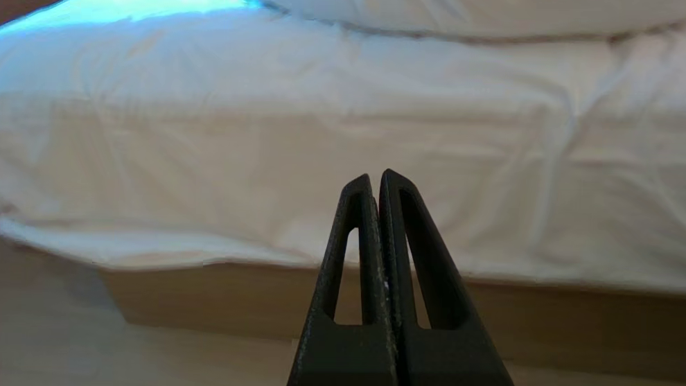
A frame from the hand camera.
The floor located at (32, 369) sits 88.6 cm from the camera.
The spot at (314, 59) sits 56.5 cm from the camera.
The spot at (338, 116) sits 53.1 cm from the camera.
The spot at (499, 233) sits 56.2 cm from the camera.
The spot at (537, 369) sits 81.7 cm from the camera.
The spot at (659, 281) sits 54.8 cm from the camera.
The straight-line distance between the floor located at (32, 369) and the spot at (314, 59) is 84.8 cm.
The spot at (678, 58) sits 49.1 cm from the camera.
